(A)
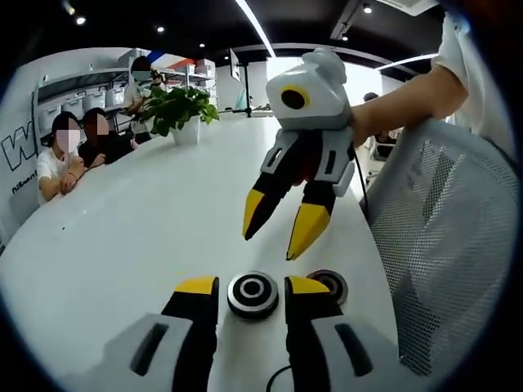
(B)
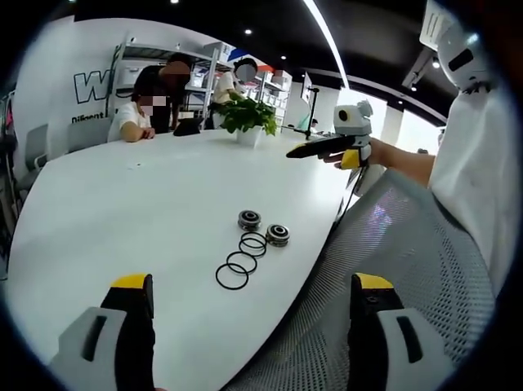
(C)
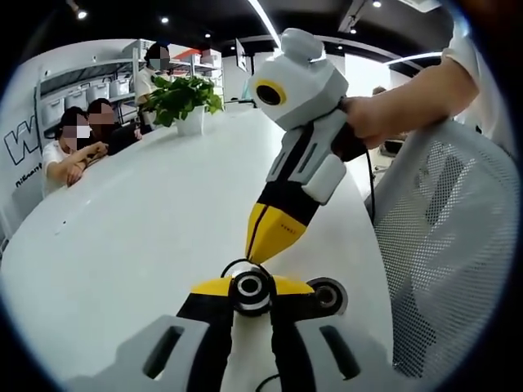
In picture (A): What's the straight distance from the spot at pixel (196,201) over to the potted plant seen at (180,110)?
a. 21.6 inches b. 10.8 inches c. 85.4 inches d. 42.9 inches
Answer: a.
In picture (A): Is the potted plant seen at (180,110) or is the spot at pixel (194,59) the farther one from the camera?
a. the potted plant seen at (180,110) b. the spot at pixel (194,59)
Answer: b.
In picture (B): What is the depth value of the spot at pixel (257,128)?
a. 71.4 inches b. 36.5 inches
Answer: b.
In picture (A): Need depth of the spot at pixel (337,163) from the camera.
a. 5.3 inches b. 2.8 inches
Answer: a.
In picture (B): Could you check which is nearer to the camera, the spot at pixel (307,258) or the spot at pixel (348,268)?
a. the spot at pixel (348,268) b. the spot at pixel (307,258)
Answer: a.
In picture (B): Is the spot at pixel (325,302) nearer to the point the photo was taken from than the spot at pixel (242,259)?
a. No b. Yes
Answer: b.
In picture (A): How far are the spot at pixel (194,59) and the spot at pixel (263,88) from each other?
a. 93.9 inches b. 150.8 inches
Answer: a.
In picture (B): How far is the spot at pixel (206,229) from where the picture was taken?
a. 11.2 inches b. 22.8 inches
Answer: a.
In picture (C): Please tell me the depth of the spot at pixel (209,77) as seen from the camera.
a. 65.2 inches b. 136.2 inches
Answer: b.
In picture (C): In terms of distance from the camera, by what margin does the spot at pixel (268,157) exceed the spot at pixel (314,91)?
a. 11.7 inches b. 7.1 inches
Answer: a.
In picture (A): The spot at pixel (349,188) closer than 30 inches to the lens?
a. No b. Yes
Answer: b.
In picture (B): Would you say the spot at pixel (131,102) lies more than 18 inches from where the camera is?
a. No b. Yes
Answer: b.
